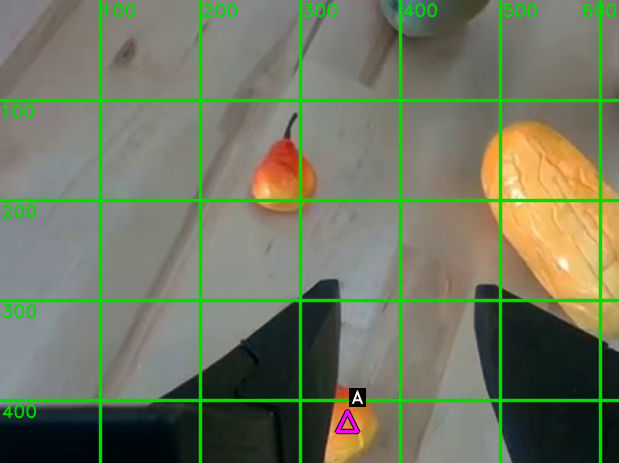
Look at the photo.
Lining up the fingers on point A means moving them 17 mm to the left and 96 mm down.
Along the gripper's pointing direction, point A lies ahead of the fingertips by 70 mm.
